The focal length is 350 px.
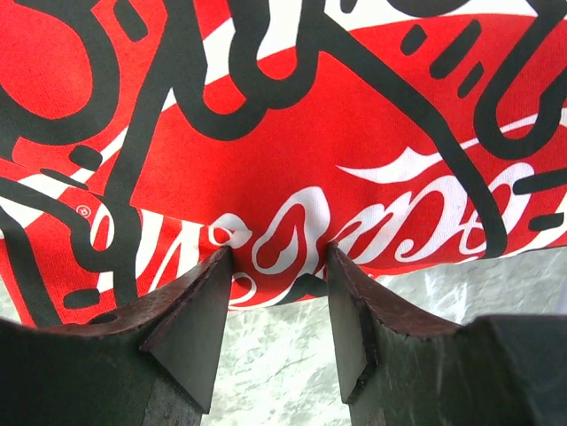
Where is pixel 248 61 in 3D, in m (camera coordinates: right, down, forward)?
(-0.014, -0.048, 0.112)

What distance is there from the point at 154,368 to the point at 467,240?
132mm

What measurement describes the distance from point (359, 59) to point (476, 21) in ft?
0.13

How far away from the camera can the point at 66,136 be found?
11.6 cm

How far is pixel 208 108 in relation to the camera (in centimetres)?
11.7

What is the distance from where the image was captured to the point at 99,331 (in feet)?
0.20

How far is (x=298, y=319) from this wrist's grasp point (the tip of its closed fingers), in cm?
5.4

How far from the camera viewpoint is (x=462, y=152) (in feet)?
0.44

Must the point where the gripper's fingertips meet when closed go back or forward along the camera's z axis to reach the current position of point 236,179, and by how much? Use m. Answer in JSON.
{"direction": "back", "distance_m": 0.022}

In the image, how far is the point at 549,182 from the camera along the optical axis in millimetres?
142

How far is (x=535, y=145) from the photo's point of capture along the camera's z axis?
13.5 centimetres

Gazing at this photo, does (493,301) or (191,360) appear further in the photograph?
(493,301)

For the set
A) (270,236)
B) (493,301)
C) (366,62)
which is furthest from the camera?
(493,301)

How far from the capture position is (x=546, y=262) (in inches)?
7.23

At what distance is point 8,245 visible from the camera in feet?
0.43

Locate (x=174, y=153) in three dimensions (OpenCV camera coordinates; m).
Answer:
(-0.040, -0.020, 0.122)

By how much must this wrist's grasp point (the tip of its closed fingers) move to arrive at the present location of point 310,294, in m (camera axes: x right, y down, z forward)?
(0.014, 0.018, 0.006)

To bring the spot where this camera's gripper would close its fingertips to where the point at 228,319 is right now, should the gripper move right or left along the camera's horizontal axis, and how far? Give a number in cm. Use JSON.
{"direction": "left", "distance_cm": 2.7}

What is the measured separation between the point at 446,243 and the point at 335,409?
148 mm

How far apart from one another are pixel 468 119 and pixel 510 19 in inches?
1.32

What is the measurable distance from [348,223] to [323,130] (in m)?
0.04

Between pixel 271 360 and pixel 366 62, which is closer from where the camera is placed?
pixel 366 62

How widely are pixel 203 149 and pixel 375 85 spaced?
64 millimetres

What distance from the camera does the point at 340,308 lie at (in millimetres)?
108

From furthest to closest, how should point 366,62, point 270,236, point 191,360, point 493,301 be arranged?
point 493,301
point 270,236
point 366,62
point 191,360

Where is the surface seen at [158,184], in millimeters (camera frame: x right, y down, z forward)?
(-48, -10, 126)
